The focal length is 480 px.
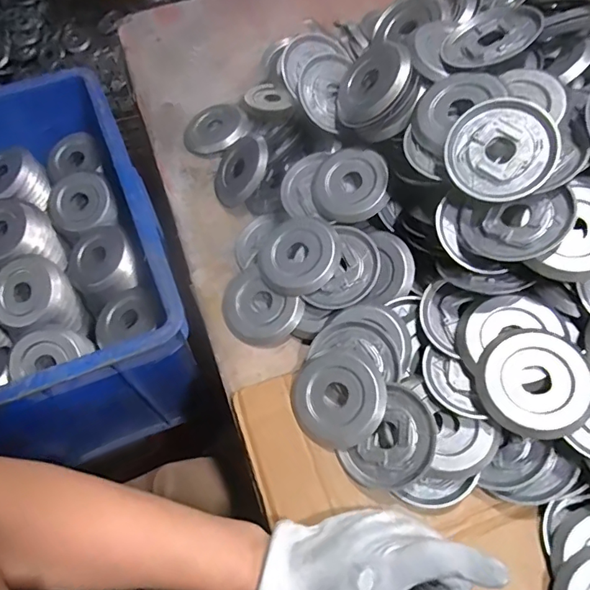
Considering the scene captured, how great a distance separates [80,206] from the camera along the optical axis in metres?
0.604

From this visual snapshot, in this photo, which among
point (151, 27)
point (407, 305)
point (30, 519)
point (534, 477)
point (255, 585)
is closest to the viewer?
point (30, 519)

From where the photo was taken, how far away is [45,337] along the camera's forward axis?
50.9 cm

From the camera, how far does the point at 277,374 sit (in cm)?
46.0

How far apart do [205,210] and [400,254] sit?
0.797 feet

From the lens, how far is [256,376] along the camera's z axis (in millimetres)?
458

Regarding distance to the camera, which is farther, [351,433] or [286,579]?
[351,433]

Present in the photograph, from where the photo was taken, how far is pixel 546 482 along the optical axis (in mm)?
378

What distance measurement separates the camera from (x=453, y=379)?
15.82 inches

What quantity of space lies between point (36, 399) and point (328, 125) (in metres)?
0.402

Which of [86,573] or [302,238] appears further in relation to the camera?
[302,238]

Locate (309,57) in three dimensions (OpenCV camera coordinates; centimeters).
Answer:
(1.6, -26.0, 52.1)

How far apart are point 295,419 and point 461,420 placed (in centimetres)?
14.1

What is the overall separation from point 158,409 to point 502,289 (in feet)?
1.440

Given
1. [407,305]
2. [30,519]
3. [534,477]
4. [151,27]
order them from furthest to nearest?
1. [151,27]
2. [407,305]
3. [534,477]
4. [30,519]

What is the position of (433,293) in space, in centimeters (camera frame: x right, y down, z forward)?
(12.6, -0.1, 43.6)

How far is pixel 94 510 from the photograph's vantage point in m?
0.315

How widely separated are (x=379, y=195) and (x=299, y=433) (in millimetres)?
245

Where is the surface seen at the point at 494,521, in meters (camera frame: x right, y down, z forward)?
(0.162, 0.184, 0.387)

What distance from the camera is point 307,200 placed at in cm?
51.2

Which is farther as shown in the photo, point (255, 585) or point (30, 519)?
point (255, 585)

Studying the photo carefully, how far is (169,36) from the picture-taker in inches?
28.62

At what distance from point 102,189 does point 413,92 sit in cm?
38.1
